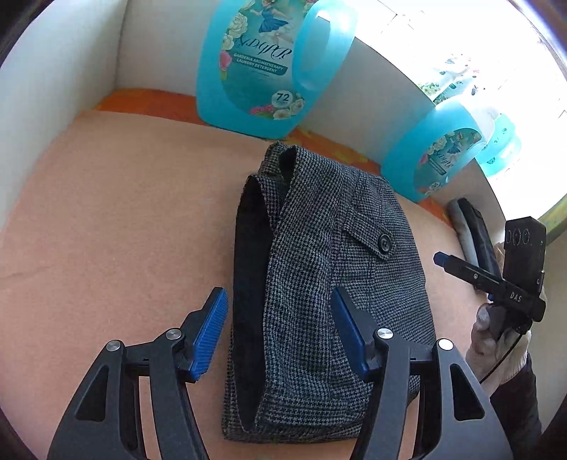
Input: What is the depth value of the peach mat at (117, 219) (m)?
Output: about 0.136 meters
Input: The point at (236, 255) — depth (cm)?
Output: about 14.6 centimeters
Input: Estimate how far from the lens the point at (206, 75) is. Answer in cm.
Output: about 19.1 centimeters
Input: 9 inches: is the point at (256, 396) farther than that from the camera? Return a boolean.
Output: false
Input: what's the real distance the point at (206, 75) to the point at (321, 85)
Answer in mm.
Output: about 145 millimeters
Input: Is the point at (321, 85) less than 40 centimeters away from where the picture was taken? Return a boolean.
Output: true
